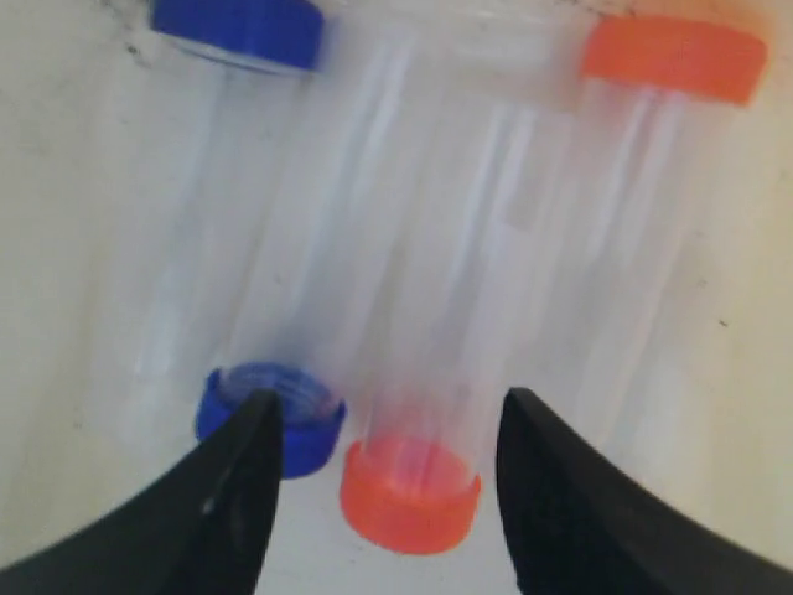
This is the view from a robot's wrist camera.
How wide is the orange-capped tube near <408, 495>, so I know how far to open the claw? Tell me briefly.
About 3.4 centimeters, judging by the image.
Give the depth of the orange-capped tube near <408, 495> relative to the camera. Tell me briefly.
14.8 centimeters, roughly.
So how long's the orange-capped tube near <408, 495>? Tell me briefly.
11.2 centimeters.
Estimate the distance between the camera and the blue-capped tube near <295, 428>. Answer in a sentence.
It's roughly 14.3 centimeters from the lens.
